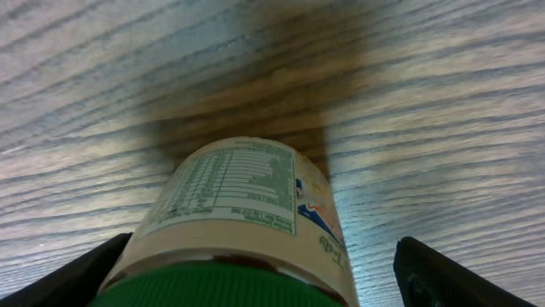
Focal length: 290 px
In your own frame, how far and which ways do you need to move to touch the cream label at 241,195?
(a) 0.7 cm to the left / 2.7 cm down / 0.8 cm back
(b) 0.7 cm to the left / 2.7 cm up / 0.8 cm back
(b)

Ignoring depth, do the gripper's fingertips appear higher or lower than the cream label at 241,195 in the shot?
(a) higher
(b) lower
(b)

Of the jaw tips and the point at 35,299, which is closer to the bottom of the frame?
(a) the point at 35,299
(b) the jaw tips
(a)

